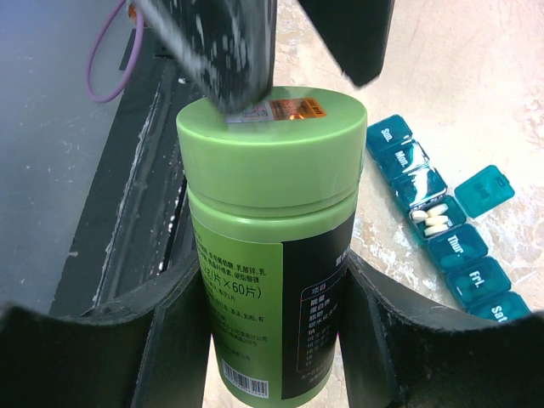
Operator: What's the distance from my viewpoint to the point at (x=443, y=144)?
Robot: 0.310 m
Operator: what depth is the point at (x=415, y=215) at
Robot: 0.272 m
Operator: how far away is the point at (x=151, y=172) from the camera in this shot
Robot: 0.365 m
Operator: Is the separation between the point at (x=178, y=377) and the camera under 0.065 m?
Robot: no
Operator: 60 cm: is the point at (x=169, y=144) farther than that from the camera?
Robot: no
